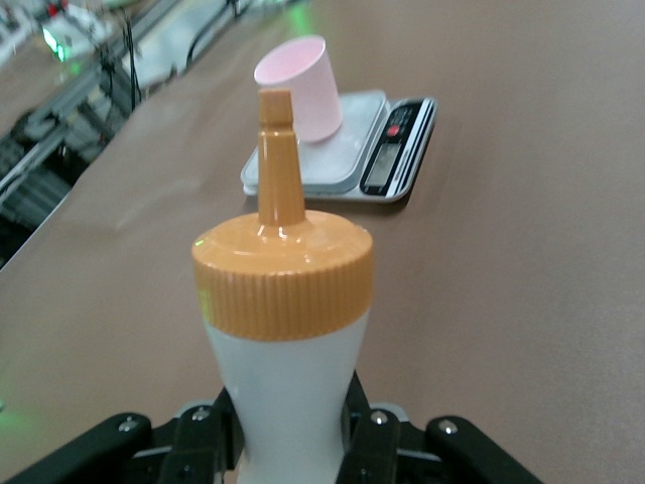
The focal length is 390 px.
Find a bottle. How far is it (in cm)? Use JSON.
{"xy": [285, 271], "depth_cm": 8.9}
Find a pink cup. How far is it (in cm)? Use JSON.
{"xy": [312, 90], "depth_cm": 37.1}
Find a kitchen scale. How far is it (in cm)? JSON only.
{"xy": [368, 161], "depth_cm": 39.6}
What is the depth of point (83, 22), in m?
1.36
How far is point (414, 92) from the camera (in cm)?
47.5
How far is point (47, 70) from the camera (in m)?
1.44
